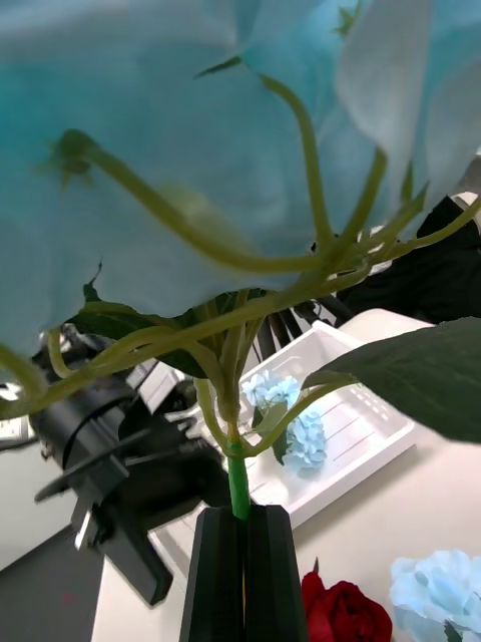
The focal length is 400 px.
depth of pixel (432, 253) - 1.298 m.
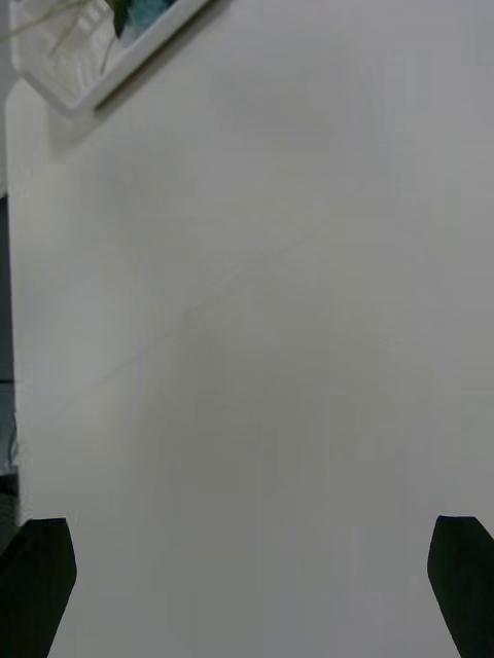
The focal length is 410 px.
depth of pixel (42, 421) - 0.442 m.
